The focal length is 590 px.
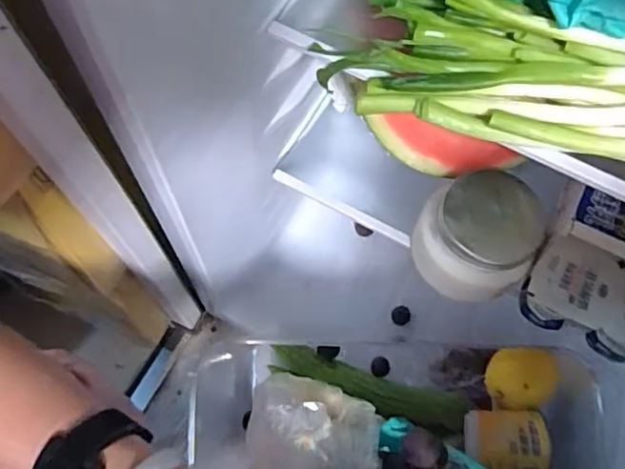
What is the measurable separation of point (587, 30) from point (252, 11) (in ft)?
0.65

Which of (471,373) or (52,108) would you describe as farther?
(471,373)

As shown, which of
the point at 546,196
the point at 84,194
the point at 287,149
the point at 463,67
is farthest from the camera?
the point at 287,149

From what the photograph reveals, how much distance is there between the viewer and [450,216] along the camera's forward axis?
0.46 m

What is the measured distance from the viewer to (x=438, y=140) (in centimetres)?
49.2

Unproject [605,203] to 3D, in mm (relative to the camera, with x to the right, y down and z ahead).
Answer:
(212, -22, 428)

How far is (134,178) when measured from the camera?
1.327ft

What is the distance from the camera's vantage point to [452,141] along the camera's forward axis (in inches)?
19.45

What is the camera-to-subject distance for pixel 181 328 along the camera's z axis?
784mm

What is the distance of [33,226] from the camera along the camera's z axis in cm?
43.1

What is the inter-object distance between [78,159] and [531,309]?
0.37m

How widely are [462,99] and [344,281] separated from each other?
0.42 m

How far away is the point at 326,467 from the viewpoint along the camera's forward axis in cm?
39.7

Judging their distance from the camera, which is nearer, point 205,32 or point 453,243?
point 205,32

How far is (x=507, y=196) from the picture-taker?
47.6 centimetres

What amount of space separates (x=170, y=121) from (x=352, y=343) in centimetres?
42.0

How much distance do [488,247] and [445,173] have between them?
8.1 cm

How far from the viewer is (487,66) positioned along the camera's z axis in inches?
13.71

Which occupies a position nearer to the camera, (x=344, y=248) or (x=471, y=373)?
(x=471, y=373)

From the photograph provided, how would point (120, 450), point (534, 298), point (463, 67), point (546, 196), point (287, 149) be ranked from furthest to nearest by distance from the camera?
point (287, 149) → point (546, 196) → point (534, 298) → point (463, 67) → point (120, 450)

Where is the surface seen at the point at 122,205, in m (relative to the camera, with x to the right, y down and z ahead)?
(-0.139, -0.021, 0.433)

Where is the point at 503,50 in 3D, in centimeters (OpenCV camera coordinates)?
(11.2, -10.8, 34.6)

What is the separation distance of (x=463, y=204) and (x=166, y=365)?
18.69 inches
